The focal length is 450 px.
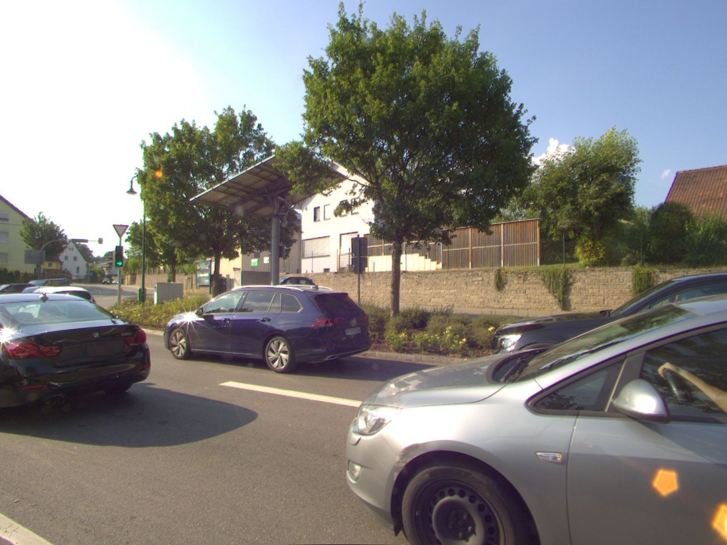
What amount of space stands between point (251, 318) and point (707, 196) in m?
38.8

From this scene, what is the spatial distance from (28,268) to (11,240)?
160 inches

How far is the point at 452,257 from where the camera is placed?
93.9ft

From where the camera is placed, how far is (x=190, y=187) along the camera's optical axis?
17.1 metres

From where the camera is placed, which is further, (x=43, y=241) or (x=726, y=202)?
(x=43, y=241)

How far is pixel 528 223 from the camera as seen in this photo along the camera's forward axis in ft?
82.8

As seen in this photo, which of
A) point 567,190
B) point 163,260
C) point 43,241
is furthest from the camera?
point 43,241

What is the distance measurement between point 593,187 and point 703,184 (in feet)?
69.1

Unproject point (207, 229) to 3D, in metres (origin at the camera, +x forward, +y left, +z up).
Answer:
(17.02, 6.04, 1.62)

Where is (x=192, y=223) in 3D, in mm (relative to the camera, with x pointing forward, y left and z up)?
(16396, 6413, 1754)

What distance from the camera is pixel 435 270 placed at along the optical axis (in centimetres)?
2995

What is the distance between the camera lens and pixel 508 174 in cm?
957

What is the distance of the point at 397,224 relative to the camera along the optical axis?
10713mm

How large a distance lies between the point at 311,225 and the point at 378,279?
15.3 meters

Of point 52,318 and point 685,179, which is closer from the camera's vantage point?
point 52,318

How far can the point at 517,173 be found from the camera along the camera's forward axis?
9.45 meters

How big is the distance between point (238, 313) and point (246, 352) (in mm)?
733

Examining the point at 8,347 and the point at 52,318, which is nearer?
the point at 8,347

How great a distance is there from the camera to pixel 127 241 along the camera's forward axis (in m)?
27.9

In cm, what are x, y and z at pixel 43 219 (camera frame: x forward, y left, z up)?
(5199, 3865, 614)

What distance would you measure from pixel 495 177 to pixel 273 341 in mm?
5541

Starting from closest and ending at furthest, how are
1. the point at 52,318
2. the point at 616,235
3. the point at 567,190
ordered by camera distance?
the point at 52,318
the point at 567,190
the point at 616,235

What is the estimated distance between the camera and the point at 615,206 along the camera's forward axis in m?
21.5
